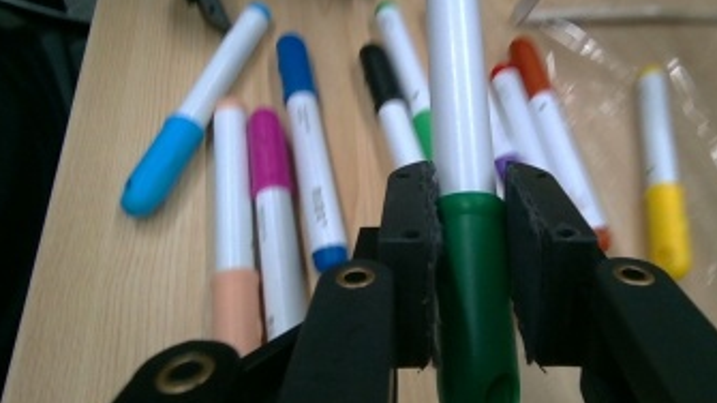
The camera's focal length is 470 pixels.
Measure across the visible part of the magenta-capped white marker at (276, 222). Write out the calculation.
Actual size ≈ 1.4 cm
Edges: (257, 225), (293, 221)
Apparent size = √((293 - 257)² + (225 - 221)²) = 36 px
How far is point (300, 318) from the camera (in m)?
0.17
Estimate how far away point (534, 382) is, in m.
0.18
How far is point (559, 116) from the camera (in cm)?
24.2
